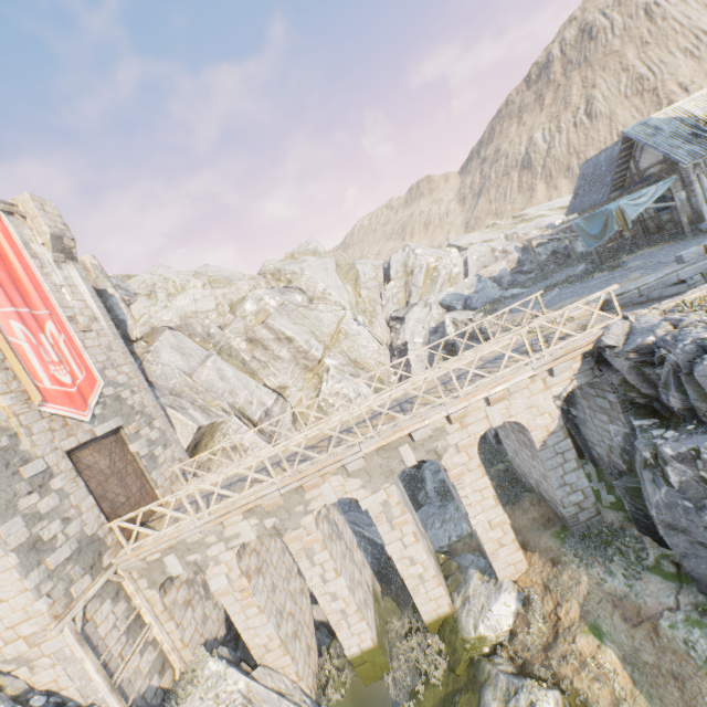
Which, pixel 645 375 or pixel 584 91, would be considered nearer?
pixel 645 375

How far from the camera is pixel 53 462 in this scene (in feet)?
37.8

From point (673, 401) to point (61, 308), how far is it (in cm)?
2143

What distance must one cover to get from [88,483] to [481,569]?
14760 millimetres

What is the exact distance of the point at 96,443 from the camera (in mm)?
13664

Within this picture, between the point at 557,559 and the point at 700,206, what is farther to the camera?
the point at 700,206

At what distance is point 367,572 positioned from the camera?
1548cm

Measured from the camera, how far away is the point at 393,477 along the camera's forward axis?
1183 centimetres

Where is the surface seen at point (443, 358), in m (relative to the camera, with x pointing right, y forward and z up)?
(6.39, 25.08, -0.35)

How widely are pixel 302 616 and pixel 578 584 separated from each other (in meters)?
10.5

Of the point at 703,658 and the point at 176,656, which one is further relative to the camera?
the point at 176,656

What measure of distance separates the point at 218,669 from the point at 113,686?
303 cm

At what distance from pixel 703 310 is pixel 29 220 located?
78.8 feet

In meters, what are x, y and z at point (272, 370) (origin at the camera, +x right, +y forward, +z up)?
(-6.18, 26.92, -1.30)

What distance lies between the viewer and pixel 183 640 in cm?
1243

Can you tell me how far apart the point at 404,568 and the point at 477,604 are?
8.99 feet

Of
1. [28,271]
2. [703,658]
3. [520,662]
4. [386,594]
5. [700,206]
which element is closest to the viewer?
[703,658]

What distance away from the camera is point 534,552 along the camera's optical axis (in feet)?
41.2

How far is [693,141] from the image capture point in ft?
56.7

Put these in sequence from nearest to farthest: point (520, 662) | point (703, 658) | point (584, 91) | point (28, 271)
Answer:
point (703, 658)
point (520, 662)
point (28, 271)
point (584, 91)

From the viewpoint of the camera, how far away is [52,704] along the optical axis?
9.56 metres

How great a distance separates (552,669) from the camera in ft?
31.7

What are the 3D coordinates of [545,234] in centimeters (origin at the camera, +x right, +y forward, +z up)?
(1352, 2494, 838)
